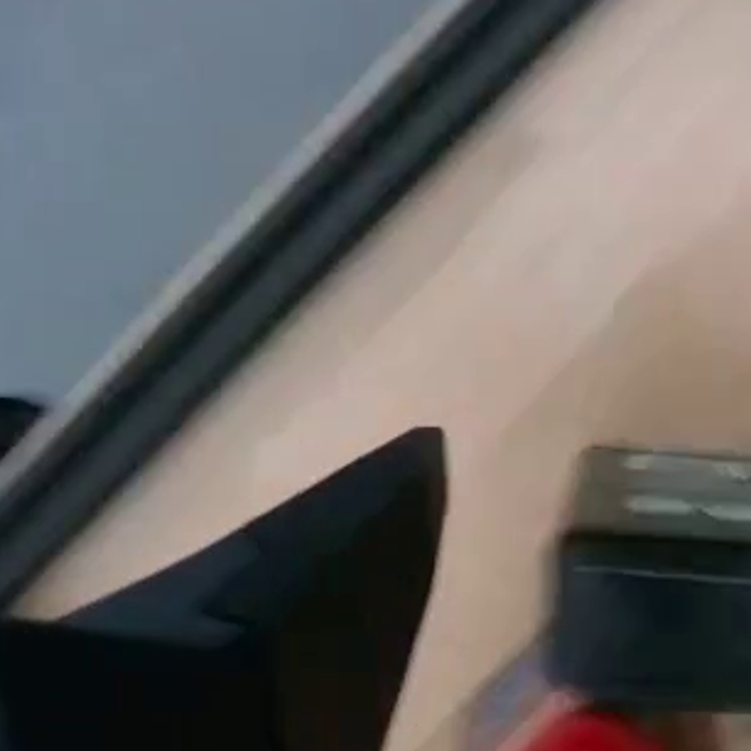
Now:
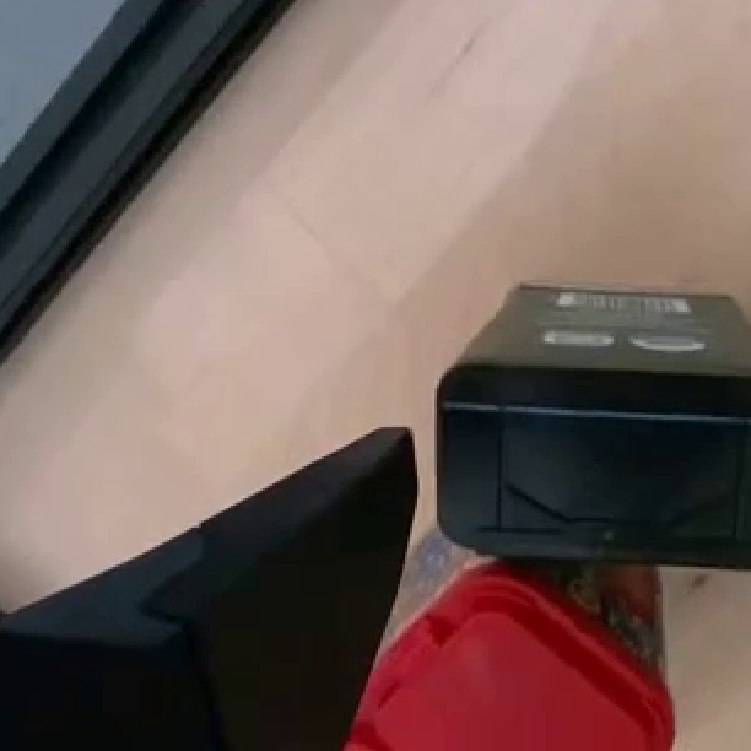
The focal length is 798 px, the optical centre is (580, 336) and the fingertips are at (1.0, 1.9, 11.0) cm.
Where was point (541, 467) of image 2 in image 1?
[630, 621]
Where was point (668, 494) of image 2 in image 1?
[739, 649]
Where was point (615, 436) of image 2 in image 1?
[693, 595]
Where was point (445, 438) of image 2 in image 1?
[550, 593]
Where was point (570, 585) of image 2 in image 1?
[641, 727]
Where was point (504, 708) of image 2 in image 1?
out of view
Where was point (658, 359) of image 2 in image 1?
[727, 528]
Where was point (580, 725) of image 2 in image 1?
out of view
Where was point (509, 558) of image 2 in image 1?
[600, 701]
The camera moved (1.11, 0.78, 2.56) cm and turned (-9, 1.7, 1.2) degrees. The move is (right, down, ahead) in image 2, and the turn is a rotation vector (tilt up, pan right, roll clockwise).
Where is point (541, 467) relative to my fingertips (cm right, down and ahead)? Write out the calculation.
Same point in image 1: (630, 621)
Lens distortion: small
With the camera's turn undone = (630, 621) rotated by (9, -1.7, -1.2) degrees = (609, 485)
Parallax in x = 609 − 541 = 68 px
Pixels from centre = 609 − 580 = 29 px
Depth = (focal length × move right − pixels from centre × move ahead) / parallax = (798 × 1.11 − 29 × 2.56) / 68 = (885.78 − 74.24) / 68 = 811.54 / 68 = 11.9 cm
Right of the camera = (x − centre x) × depth / focal length = (541 − 580) × 11.9 / 798 = -0.6 cm
Down from the camera = (y − centre y) × depth / focal length = (467 − 336) × 11.9 / 798 = 2.0 cm
Offset = (right, down, depth) − fingertips = (-0.6, 2.0, 11.9) − (1.0, 1.9, 11.0) = (-1.6, 0.1, 0.9) cm
Between the fingers? maybe
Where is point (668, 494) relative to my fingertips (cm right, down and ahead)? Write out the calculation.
Same point in image 1: (739, 649)
Lens distortion: small
With the camera's turn undone = (739, 649) rotated by (9, -1.7, -1.2) degrees = (713, 508)
Parallax in x = 713 − 668 = 45 px
Pixels from centre = 713 − 580 = 133 px
Depth = (focal length × move right − pixels from centre × move ahead) / parallax = (798 × 1.11 − 133 × 2.56) / 45 = (885.78 − 340.48) / 45 = 545.3 / 45 = 12.1 cm
Right of the camera = (x − centre x) × depth / focal length = (668 − 580) × 12.1 / 798 = 1.3 cm
Down from the camera = (y − centre y) × depth / focal length = (494 − 336) × 12.1 / 798 = 2.4 cm
Offset = (right, down, depth) − fingertips = (1.3, 2.4, 12.1) − (1.0, 1.9, 11.0) = (0.3, 0.5, 1.1) cm
Between the fingers? maybe
